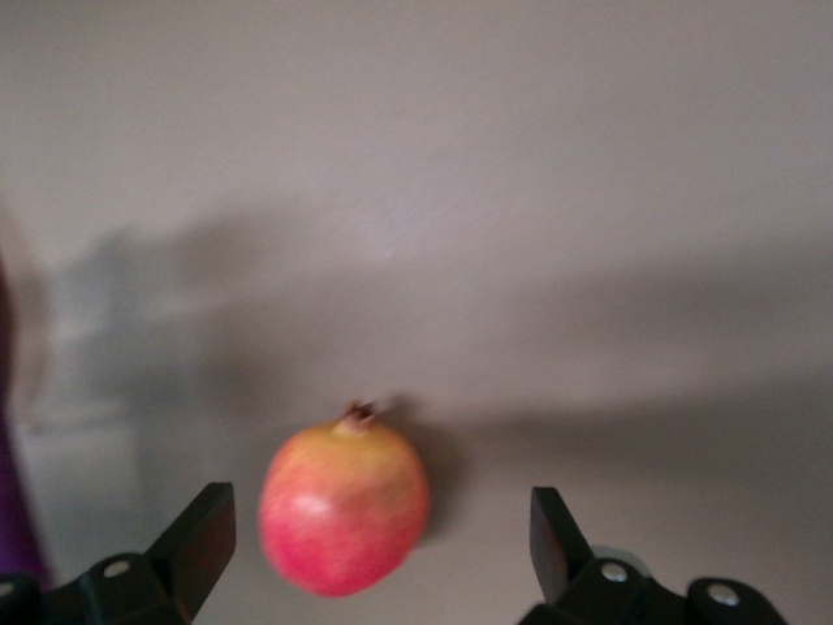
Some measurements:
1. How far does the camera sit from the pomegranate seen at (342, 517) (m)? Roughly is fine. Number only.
0.20
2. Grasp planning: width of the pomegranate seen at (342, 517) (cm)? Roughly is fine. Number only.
8
